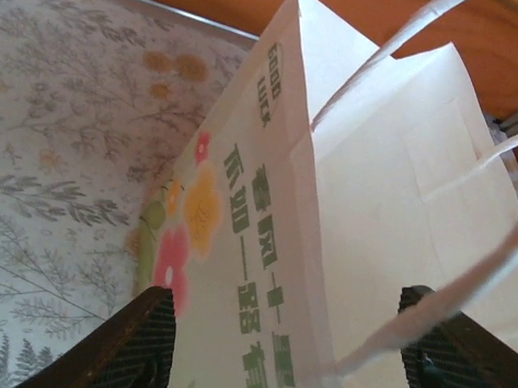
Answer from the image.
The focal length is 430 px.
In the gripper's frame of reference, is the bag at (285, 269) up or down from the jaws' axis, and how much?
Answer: 3.1 cm down.
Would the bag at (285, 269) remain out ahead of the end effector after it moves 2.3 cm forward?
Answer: Yes.
